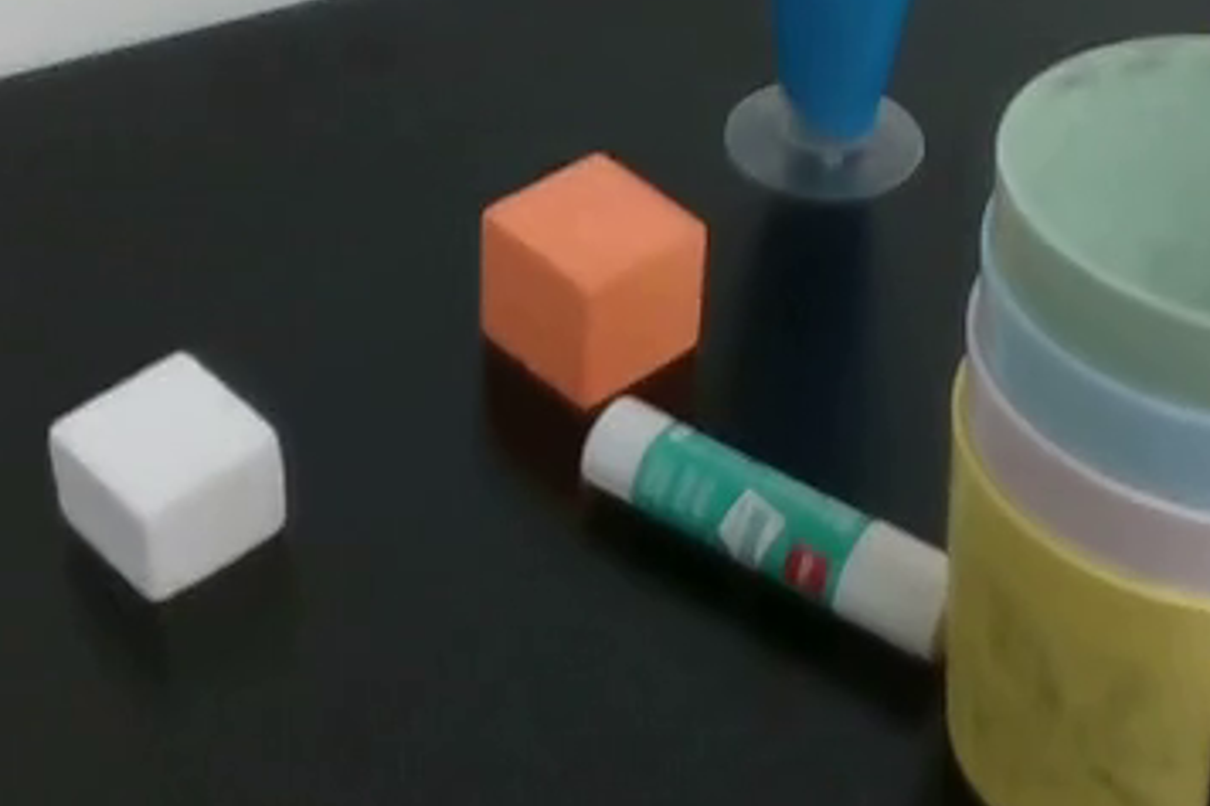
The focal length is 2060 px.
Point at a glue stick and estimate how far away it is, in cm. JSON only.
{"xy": [766, 528], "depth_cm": 41.0}
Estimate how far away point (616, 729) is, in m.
0.393
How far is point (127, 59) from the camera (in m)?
0.591
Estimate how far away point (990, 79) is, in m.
0.593
